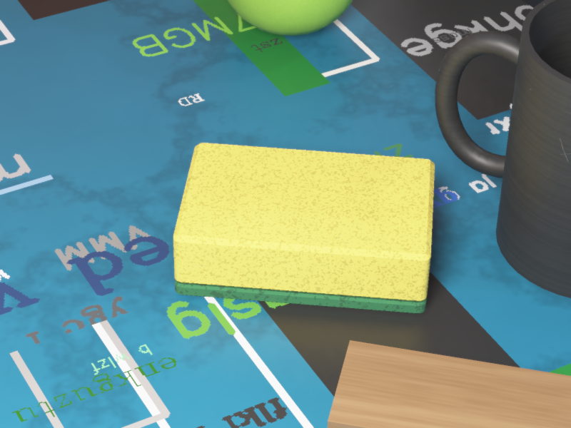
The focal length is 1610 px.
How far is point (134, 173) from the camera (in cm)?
74.0
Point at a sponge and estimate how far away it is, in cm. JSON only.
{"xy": [305, 227], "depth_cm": 66.1}
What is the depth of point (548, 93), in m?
0.629
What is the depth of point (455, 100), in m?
0.698
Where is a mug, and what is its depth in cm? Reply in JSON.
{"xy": [530, 141], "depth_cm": 65.0}
